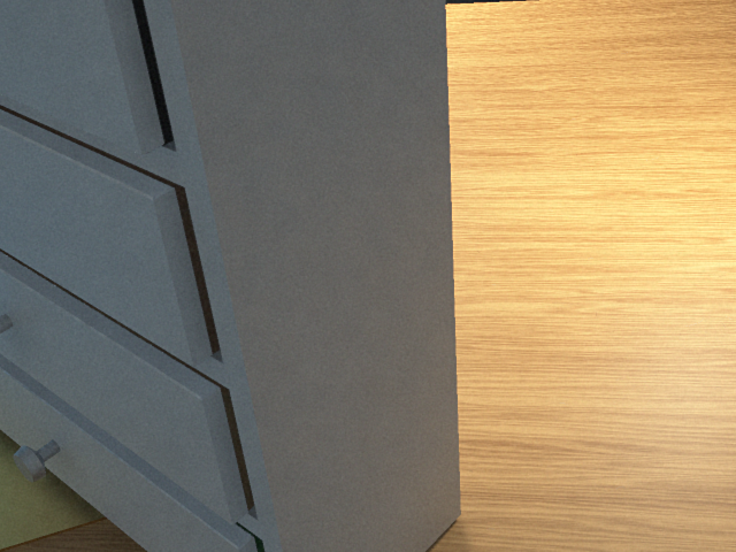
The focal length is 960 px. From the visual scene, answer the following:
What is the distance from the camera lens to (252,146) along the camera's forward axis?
40.0cm

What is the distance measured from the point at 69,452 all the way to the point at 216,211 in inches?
13.61

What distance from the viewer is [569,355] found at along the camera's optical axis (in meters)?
0.824

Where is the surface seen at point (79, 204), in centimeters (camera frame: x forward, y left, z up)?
(45.3, 13.8, 3.4)

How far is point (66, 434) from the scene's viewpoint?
65.4 centimetres

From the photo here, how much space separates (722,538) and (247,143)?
1.509 feet

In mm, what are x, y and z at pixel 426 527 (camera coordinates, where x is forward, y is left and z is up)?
(655, -40, -172)

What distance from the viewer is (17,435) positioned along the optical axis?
0.743m

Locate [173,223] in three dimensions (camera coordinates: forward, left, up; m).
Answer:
(0.415, 0.085, 0.023)

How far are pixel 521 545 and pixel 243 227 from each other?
1.207 feet

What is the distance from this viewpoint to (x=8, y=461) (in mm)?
767

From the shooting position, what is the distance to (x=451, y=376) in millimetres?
607

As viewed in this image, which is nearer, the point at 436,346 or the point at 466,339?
the point at 436,346

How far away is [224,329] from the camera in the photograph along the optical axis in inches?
17.39

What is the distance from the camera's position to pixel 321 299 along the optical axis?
47.4 cm

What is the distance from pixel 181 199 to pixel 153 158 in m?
0.178

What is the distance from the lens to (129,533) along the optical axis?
0.669 m

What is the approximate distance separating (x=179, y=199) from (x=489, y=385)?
33.6 cm

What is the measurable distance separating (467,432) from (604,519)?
12.7 cm
